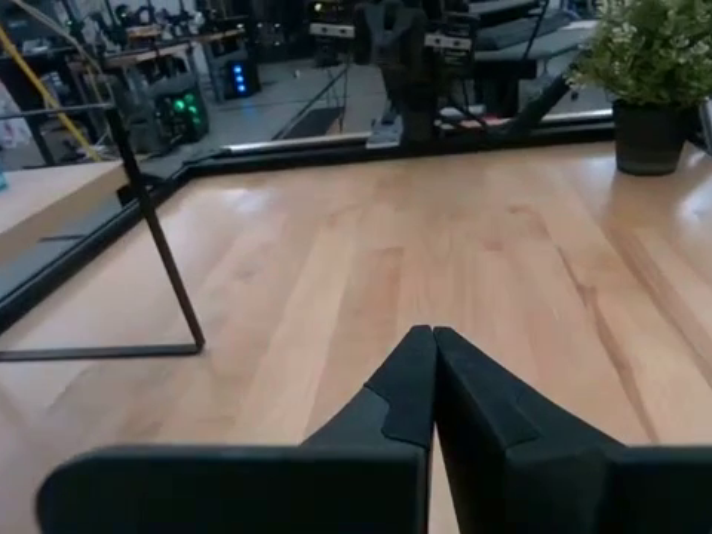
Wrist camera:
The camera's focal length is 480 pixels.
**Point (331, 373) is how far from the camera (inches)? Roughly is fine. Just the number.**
13

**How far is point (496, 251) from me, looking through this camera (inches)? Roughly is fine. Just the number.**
17

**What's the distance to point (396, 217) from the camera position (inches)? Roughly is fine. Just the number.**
21

